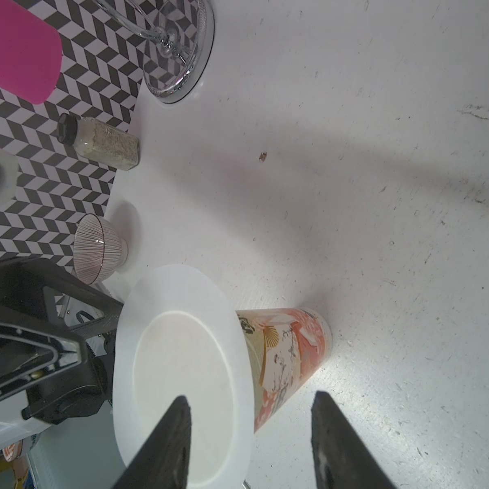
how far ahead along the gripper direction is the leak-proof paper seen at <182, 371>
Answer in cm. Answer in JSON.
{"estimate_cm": 3.8}
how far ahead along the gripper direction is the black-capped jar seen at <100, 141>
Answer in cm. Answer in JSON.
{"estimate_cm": 37.9}
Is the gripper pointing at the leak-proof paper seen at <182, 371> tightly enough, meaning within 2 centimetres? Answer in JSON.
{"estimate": false}
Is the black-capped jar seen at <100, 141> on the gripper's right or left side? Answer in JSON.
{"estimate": "left"}
